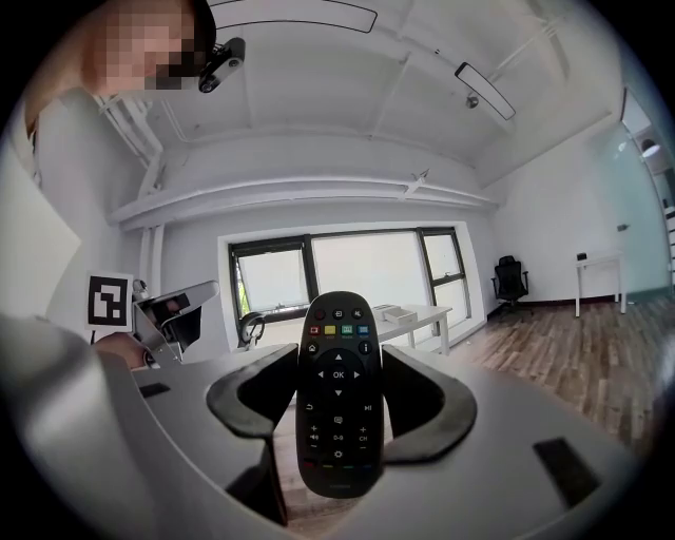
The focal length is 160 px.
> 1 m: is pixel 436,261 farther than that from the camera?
yes
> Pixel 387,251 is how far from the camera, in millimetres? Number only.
2175
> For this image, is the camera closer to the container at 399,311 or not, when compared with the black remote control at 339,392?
no
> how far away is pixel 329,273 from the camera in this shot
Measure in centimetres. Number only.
194
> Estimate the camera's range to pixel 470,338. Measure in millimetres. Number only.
1901
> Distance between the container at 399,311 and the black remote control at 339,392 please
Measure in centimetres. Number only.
137
